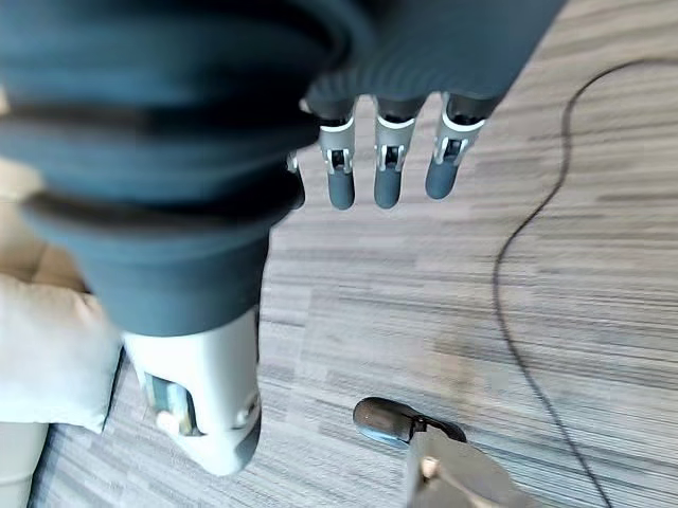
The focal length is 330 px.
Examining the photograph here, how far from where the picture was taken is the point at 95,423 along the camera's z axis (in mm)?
964

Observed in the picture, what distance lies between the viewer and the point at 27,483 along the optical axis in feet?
3.247

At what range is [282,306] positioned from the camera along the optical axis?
809 millimetres

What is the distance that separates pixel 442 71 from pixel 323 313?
2.270 feet

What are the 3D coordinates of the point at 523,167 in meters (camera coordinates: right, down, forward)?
(0.374, -0.191, 0.627)

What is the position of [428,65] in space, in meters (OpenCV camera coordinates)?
(0.022, -0.043, 0.070)

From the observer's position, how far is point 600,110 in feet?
1.937

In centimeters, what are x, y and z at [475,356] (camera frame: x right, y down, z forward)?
(26.7, 15.2, 59.1)

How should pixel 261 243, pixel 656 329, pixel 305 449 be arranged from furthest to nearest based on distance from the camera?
pixel 305 449 > pixel 656 329 > pixel 261 243

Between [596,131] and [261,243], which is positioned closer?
[261,243]

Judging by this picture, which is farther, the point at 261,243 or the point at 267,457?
the point at 267,457

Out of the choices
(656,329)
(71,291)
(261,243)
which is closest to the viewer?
(261,243)

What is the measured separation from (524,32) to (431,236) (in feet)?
2.090

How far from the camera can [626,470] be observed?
0.466m

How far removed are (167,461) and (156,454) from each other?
4.7 cm

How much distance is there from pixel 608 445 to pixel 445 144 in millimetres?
579

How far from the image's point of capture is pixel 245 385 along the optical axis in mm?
87

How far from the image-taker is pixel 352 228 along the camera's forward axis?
0.773 metres

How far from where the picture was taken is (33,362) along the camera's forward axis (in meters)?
0.880

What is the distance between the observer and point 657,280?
502 millimetres

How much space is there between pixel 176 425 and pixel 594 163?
73.6cm

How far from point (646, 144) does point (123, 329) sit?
0.777m

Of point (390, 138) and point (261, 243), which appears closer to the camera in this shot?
point (261, 243)
